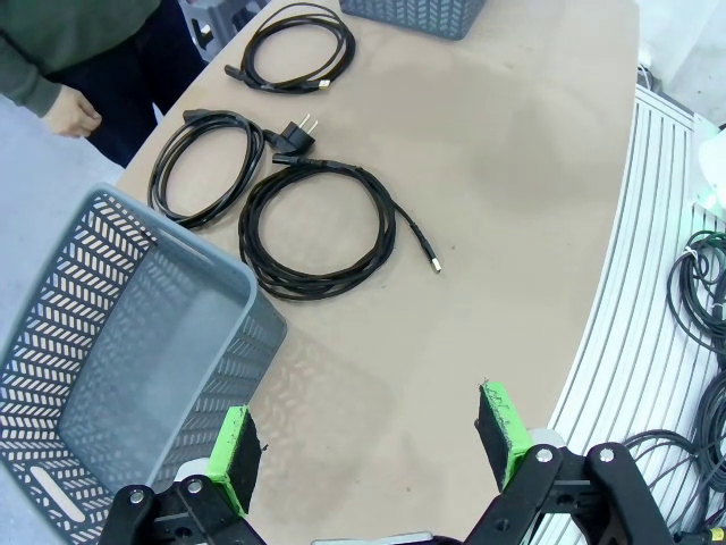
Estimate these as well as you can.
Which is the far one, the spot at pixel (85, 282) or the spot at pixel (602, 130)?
the spot at pixel (602, 130)

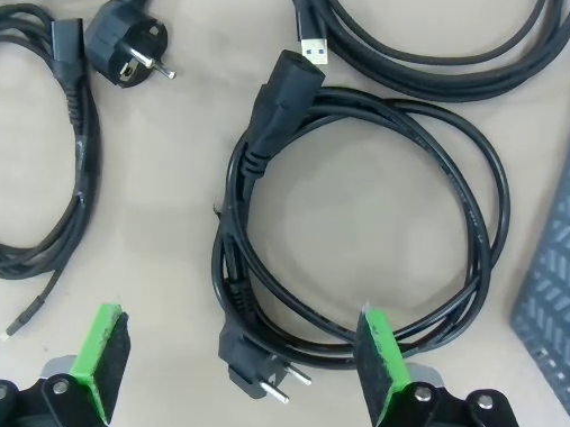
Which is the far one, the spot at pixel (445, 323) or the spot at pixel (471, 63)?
the spot at pixel (445, 323)

